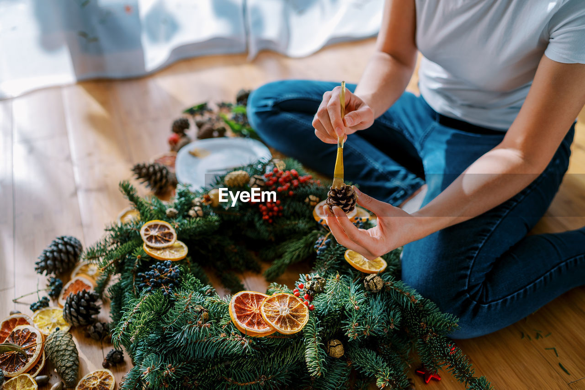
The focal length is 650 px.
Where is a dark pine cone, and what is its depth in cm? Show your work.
Pixel: (59, 256)
Edges: (37, 272), (79, 241)
Size in pixels = √((79 - 37)² + (272 - 241)²) = 52 px
Physical size ≈ 9.5 cm
Distance from the camera = focal length × physical size / size in pixels = 650 × 9.5 / 52 = 118.8 cm
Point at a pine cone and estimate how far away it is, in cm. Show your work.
Pixel: (63, 356)
Edges: (55, 330), (73, 386)
Size in pixels = √((73 - 55)² + (386 - 330)²) = 59 px
Physical size ≈ 9.4 cm
Distance from the camera = focal length × physical size / size in pixels = 650 × 9.4 / 59 = 103.6 cm
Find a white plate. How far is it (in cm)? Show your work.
Pixel: (215, 159)
Edges: (175, 171), (265, 145)
Size in pixels = √((265 - 175)² + (171 - 145)²) = 94 px
Physical size ≈ 20.1 cm
Distance from the camera = focal length × physical size / size in pixels = 650 × 20.1 / 94 = 139.0 cm
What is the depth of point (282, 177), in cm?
119.8
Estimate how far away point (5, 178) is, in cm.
140.7
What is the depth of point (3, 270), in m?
1.204
